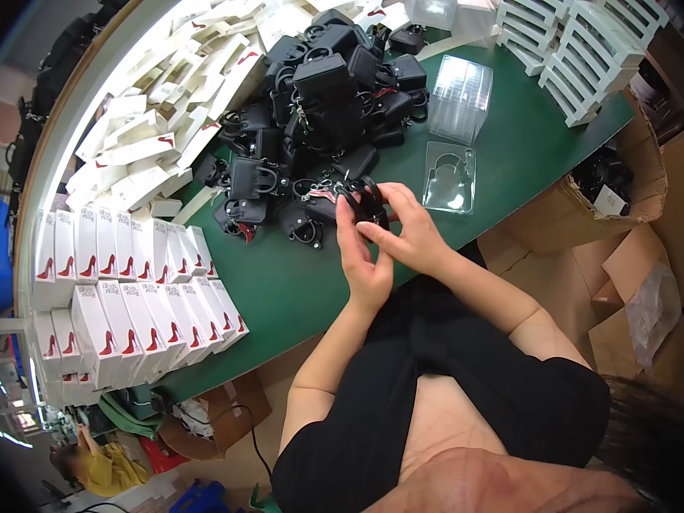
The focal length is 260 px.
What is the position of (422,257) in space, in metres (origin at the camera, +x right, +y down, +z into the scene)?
(0.098, 0.001, 0.310)

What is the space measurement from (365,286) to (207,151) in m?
0.539

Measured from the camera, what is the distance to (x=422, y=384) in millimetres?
240

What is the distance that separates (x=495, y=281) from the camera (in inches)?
12.38

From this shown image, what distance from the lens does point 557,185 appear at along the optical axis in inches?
17.29

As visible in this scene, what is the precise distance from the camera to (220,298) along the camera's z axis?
20.23 inches

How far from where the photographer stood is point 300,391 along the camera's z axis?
36.0 centimetres

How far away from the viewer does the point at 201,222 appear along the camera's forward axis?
1.900 ft

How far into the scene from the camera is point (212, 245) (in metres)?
0.570

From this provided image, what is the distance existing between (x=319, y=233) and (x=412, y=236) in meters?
0.224

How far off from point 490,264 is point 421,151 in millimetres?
812

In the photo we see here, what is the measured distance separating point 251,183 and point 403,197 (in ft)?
0.878

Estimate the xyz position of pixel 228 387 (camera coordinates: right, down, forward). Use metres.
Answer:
(-0.543, 0.617, 1.051)

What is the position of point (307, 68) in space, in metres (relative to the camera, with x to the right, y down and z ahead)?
(-0.053, -0.267, 0.304)

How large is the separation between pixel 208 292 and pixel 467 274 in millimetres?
477

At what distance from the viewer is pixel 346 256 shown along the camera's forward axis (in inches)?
12.56

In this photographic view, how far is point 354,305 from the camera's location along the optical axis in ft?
1.117
